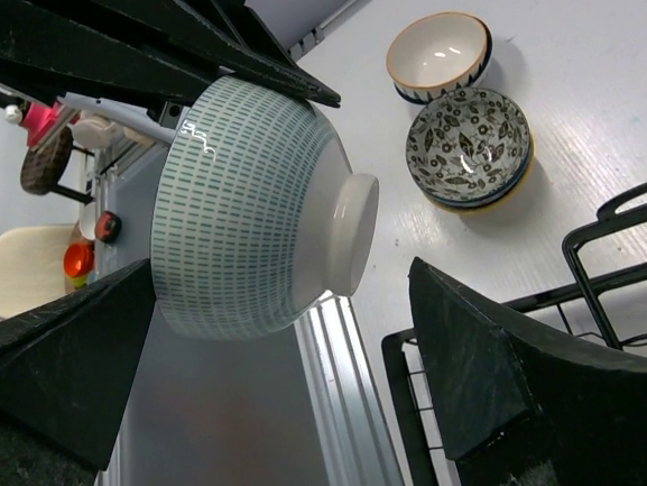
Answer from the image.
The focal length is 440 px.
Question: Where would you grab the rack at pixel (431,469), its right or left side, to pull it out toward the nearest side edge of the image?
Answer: right

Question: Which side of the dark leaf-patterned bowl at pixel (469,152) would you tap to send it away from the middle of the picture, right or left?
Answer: left

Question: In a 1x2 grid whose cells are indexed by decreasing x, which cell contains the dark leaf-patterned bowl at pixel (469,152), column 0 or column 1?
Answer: column 0

